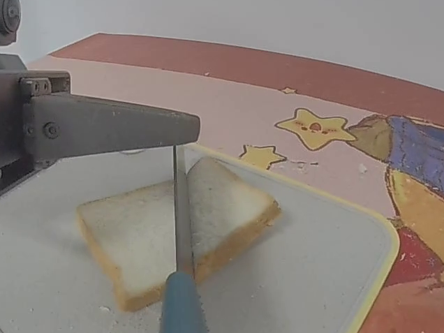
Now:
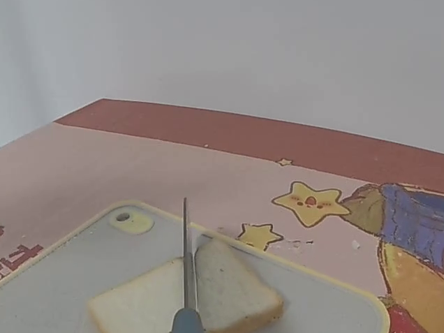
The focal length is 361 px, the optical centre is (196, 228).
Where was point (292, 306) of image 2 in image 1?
[295, 223]
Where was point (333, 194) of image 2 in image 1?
[338, 121]
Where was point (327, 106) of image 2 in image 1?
[334, 39]
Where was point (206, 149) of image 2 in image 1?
[207, 77]
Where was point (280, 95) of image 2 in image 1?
[285, 27]
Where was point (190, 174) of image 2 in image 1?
[190, 98]
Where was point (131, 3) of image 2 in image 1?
out of view
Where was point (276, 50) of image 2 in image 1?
out of view
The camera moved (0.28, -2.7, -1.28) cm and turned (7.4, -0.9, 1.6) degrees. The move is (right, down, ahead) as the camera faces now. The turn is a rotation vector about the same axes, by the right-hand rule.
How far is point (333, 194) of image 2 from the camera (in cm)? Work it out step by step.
In image 1: (338, 121)
Lens distortion: too large to triangulate
Depth by eye ≈ 32.0 cm
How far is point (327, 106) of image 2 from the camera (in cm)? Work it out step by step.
In image 1: (334, 39)
Lens distortion: too large to triangulate
Depth by eye ≈ 41.8 cm
